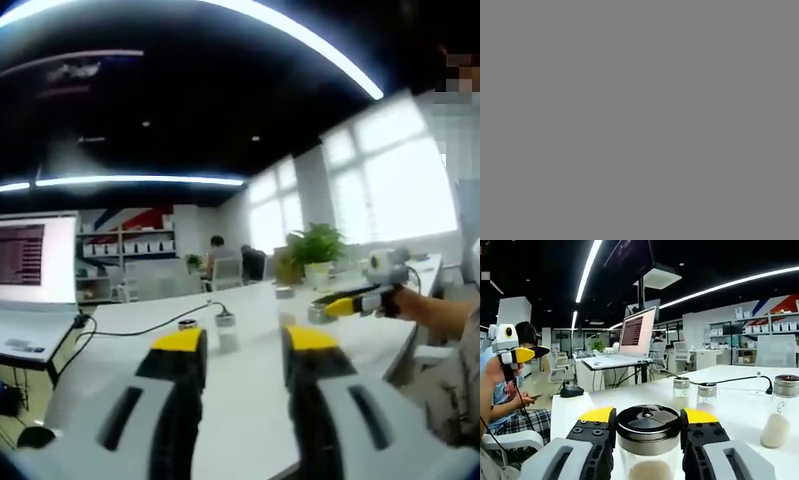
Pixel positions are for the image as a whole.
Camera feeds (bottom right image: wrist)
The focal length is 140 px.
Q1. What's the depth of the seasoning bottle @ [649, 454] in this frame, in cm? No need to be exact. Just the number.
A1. 8

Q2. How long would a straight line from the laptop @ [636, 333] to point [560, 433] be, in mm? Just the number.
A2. 598

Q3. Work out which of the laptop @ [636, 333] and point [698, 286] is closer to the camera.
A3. laptop @ [636, 333]

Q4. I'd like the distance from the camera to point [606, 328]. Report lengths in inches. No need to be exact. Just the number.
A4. 206

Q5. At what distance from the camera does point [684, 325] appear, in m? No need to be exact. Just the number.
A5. 5.29

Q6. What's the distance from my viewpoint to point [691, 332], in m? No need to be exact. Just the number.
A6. 5.18

